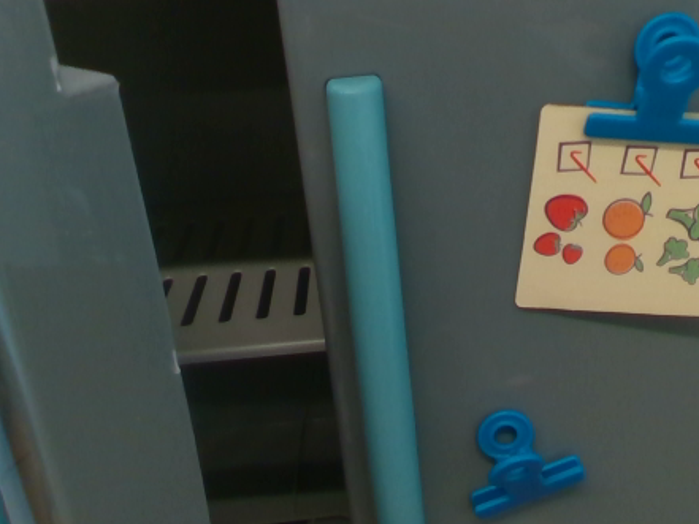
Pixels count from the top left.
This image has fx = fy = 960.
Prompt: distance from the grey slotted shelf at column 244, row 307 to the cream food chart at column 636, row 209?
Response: 22.2cm

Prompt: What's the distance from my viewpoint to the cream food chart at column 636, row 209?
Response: 34.7cm

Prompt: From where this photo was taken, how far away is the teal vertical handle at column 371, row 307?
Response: 34.7cm

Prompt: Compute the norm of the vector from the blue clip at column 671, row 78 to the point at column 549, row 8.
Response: 4.8cm

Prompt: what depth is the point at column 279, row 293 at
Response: 50.2cm

